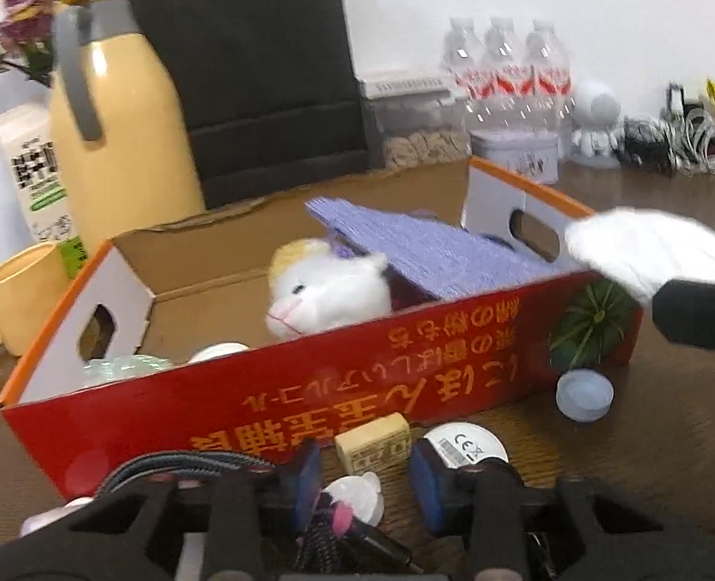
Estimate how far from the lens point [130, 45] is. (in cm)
34.8
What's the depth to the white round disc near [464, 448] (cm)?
17.6
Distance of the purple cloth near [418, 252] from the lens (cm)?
25.3
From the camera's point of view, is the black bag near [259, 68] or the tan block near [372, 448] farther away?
black bag
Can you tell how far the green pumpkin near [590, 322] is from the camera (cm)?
20.2
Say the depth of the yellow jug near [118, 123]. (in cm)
34.6
